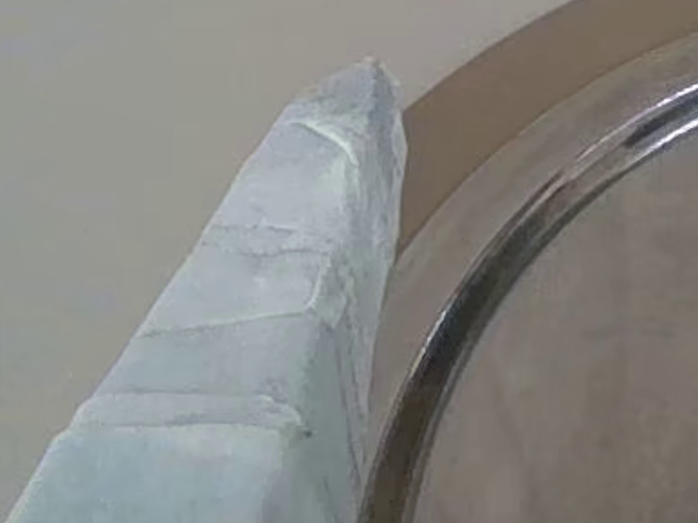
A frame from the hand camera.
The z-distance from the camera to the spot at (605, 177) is 8 inches.
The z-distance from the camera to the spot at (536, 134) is 8 inches.
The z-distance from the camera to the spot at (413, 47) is 9 inches.
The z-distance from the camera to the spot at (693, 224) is 8 inches.
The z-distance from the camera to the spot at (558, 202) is 8 inches.
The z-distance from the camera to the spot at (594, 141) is 8 inches.
